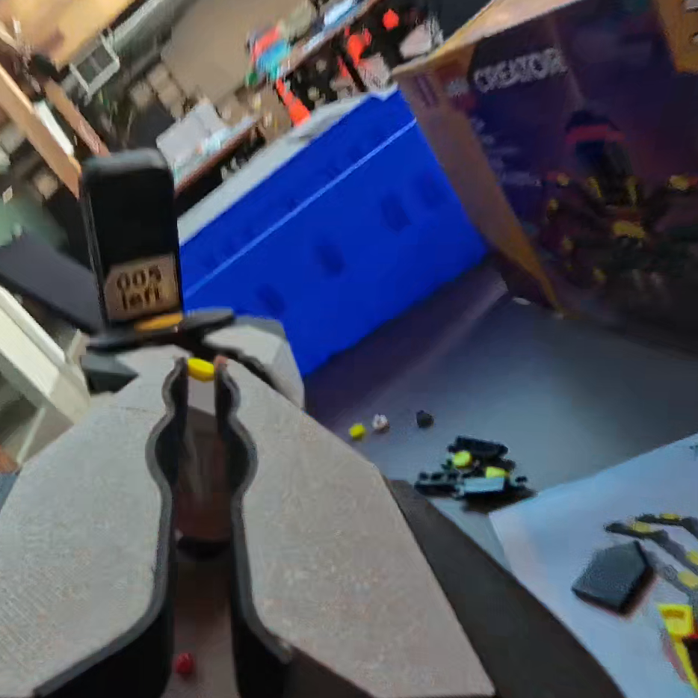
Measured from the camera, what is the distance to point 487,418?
0.30 metres

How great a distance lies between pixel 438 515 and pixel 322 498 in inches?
0.66

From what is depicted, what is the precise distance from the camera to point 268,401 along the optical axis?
0.374 ft

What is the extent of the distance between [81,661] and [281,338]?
0.19m

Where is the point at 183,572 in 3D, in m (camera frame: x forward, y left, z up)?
(0.319, 0.092, -0.127)

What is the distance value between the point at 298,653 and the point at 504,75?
22.8 cm

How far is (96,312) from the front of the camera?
3.832 ft

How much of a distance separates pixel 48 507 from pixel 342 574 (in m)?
0.04

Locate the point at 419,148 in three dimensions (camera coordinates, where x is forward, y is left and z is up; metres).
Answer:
(0.391, -0.036, 0.114)

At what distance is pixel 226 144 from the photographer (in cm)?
304.9

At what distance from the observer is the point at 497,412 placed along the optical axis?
0.30 meters

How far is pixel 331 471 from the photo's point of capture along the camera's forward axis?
9.8cm

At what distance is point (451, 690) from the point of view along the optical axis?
6.6 centimetres

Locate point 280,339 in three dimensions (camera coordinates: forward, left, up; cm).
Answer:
(24.5, 2.8, 0.3)

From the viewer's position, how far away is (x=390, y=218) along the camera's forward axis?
40.4 cm

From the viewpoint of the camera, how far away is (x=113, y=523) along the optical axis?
0.08 meters
